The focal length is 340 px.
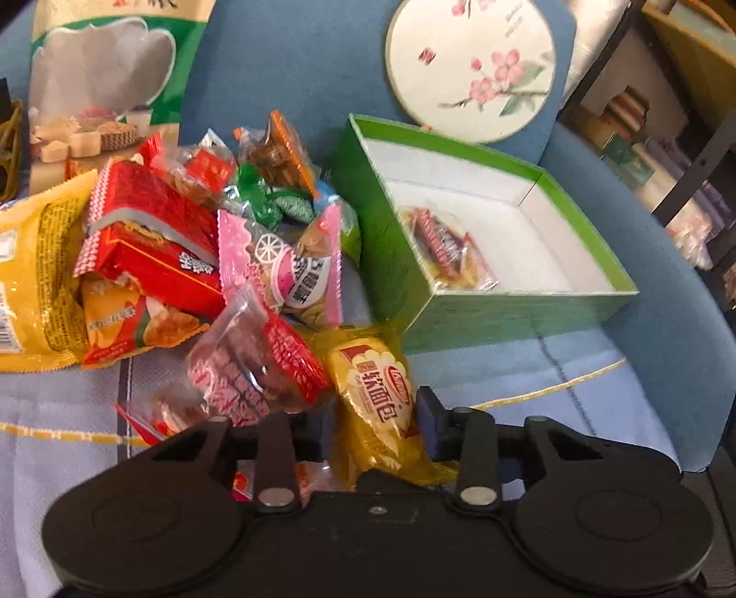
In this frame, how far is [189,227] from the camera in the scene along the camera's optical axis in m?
0.154

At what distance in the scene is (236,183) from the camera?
0.186m

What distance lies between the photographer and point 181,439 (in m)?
0.077

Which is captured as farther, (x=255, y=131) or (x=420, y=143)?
(x=420, y=143)

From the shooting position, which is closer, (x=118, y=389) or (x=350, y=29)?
(x=118, y=389)

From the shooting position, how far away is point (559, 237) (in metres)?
0.375

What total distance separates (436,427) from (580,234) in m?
0.353

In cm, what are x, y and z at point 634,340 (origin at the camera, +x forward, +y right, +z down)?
(30.6, 28.8, 2.8)

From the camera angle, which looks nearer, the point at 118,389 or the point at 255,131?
the point at 118,389

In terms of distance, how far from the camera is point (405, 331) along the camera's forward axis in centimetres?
19.7

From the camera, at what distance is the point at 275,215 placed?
215 mm

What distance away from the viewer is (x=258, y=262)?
164 mm

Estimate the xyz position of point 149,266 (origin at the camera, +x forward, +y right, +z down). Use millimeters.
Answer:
(123, -99, -21)

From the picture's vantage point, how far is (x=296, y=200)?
0.229 meters

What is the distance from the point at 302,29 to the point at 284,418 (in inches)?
12.11

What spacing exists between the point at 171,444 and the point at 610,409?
0.333 meters

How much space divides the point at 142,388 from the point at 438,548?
0.160m
